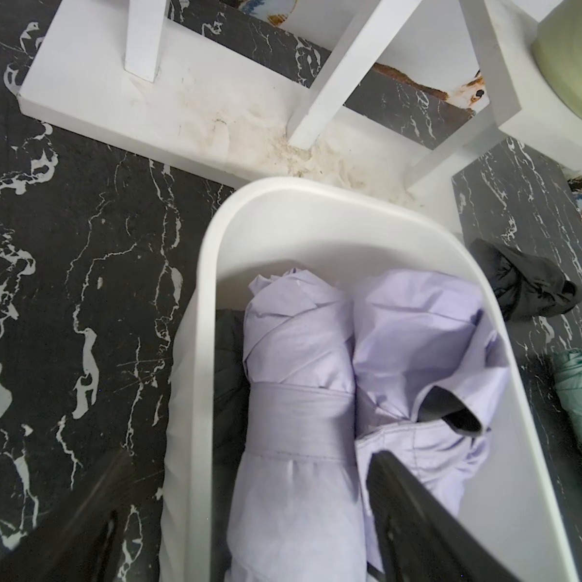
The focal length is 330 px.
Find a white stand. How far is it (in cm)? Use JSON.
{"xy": [377, 23], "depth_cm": 22.6}
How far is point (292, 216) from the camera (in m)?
0.156
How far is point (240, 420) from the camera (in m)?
0.170
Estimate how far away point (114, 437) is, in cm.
20.1
